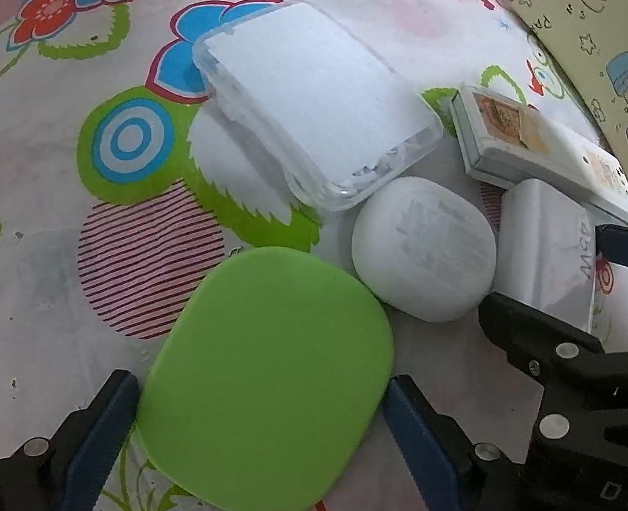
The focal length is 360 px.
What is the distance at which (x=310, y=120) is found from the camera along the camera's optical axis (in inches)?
4.22

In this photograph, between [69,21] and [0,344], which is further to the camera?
[69,21]

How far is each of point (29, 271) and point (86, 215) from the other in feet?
0.111

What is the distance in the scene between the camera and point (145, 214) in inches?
4.78

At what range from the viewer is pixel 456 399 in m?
0.123

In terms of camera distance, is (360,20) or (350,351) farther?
(360,20)

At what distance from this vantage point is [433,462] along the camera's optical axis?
0.075m

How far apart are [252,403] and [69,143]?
0.132 meters

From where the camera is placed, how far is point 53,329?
0.105 m

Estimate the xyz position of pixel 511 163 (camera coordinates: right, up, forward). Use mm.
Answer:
(80, 37, 124)

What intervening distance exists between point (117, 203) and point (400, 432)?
12.9cm

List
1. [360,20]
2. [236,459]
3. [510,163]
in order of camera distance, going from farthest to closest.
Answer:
[360,20]
[510,163]
[236,459]

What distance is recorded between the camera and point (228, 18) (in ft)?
0.492

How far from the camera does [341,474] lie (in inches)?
4.34

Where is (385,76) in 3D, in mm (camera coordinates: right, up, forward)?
(28, 65, 117)

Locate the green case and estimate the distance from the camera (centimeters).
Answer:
(264,384), 10.5 centimeters

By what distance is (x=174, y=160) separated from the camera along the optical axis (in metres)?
0.128

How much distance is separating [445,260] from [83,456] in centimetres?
12.0
